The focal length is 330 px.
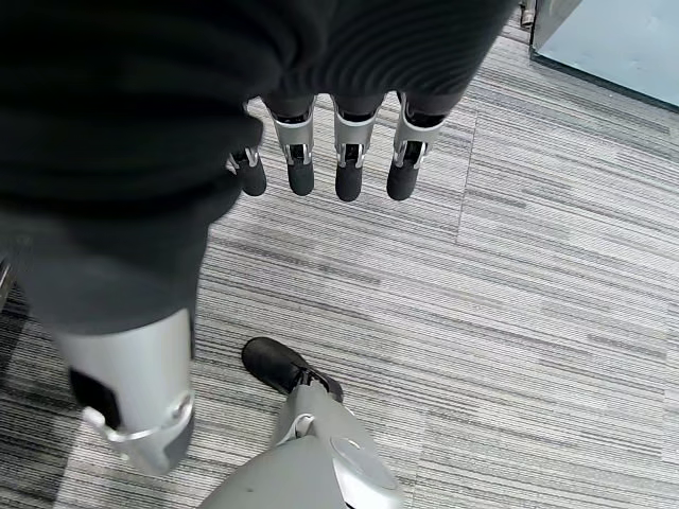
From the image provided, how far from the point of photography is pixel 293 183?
0.601ft

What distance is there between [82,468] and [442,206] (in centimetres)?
73.6

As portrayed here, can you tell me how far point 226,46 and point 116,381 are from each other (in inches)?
2.68

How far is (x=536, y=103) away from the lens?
27.79 inches

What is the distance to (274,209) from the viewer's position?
1.989 ft

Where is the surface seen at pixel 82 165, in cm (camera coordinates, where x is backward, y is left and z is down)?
(-5.0, 3.6, -1.5)

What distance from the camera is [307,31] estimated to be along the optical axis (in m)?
0.059

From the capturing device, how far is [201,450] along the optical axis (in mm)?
519

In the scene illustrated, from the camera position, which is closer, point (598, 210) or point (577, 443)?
point (577, 443)

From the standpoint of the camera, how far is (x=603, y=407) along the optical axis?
583 millimetres

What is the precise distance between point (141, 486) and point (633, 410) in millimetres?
828

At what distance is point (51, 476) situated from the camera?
1.647ft

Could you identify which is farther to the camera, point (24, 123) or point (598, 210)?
point (598, 210)

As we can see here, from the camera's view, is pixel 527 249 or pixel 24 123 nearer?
pixel 24 123

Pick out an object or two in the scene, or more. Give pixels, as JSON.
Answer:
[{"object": "floor", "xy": [552, 319]}]

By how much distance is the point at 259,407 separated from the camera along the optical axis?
21.13 inches

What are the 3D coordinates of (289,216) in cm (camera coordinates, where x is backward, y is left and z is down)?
(-60.5, 6.3, -9.7)

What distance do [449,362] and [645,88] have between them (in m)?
0.708
